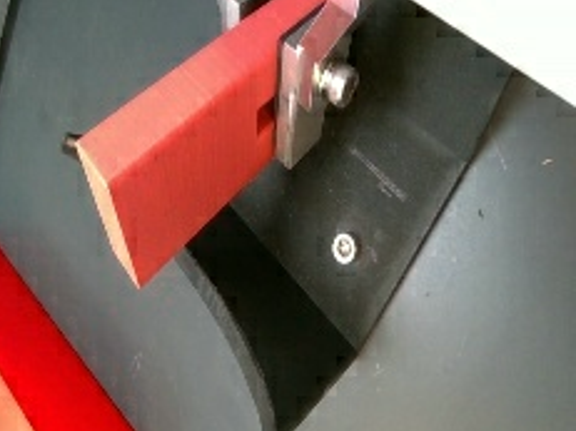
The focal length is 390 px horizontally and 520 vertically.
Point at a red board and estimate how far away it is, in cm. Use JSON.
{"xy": [168, 160], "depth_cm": 10.8}
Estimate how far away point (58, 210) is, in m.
0.291
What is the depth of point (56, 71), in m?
0.292
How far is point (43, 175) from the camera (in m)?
0.302
